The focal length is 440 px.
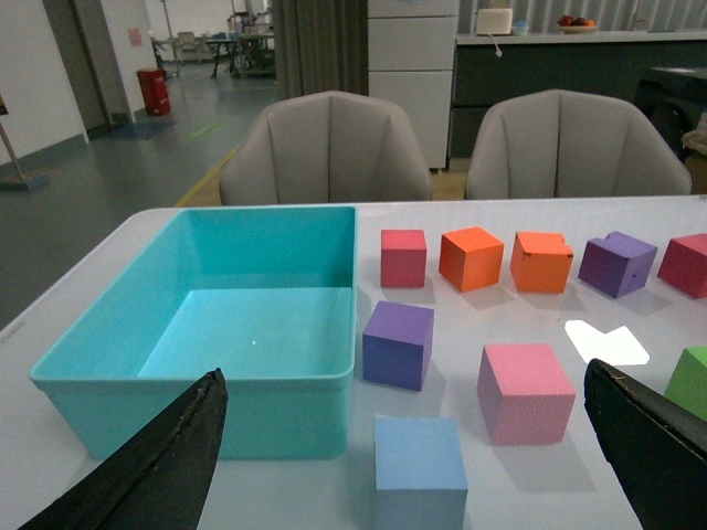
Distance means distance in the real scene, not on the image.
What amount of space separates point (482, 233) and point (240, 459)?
1.342ft

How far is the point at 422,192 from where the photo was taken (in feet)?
3.12

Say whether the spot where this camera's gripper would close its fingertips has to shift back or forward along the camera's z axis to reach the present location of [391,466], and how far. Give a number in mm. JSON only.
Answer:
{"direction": "forward", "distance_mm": 193}

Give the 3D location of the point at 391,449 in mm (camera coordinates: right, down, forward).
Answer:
(27, 124, 306)

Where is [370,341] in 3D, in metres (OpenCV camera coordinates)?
(0.017, 0.066, 0.414)

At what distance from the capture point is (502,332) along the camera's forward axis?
0.52 m

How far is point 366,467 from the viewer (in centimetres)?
36.5

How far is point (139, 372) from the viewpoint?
0.47 meters

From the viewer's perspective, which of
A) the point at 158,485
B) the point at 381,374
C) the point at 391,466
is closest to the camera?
the point at 158,485

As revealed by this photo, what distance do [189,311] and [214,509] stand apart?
0.949 feet

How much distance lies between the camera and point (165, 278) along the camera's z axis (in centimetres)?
54.1

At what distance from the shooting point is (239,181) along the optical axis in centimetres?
102.7

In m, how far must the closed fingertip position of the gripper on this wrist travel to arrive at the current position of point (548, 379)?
0.30

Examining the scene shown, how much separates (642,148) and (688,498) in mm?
1127

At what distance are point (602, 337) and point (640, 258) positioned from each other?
4.89 inches

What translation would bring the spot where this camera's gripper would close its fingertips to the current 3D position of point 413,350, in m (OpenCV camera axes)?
(0.047, 0.051, 0.304)

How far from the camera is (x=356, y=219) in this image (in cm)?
55.8

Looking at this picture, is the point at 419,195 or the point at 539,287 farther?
the point at 419,195

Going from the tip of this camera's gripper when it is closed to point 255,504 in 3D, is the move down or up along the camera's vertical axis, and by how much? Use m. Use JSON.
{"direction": "down", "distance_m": 0.160}

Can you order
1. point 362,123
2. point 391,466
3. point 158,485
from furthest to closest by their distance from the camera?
1. point 362,123
2. point 391,466
3. point 158,485

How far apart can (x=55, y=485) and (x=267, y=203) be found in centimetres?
80.7

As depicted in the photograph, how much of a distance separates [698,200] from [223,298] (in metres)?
0.90

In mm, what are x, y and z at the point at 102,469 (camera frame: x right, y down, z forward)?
(-40, 32, 69)

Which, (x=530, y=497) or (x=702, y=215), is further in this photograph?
(x=702, y=215)

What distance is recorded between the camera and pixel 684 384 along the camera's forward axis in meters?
0.39

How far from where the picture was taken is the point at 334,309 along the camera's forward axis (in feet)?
1.86

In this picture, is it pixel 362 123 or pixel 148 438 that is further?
pixel 362 123
